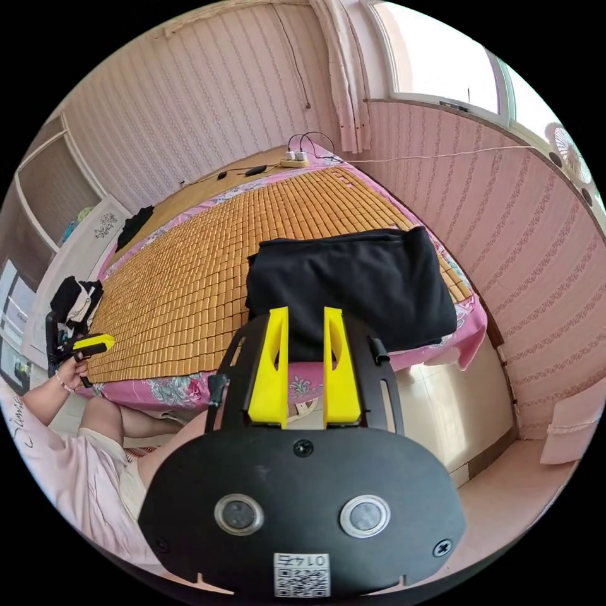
Question: Depth of the point at (x=187, y=212) from the viewer (cm)?
Answer: 83.3

Question: How far from the camera would you say the point at (x=242, y=422) is (cm)?
Answer: 5.4

Question: how far away is the point at (x=148, y=355) from the camera in this shot
Report lengths in cm.
Answer: 38.7

Question: Can you estimate how far the point at (x=154, y=250) is from the point at (x=224, y=158) (cm)?
Answer: 126.5

Question: Say the depth of the point at (x=354, y=413). Report lengths in cm.
Answer: 5.8

Question: The point at (x=154, y=250): less than 50 centimetres from camera?
Answer: no

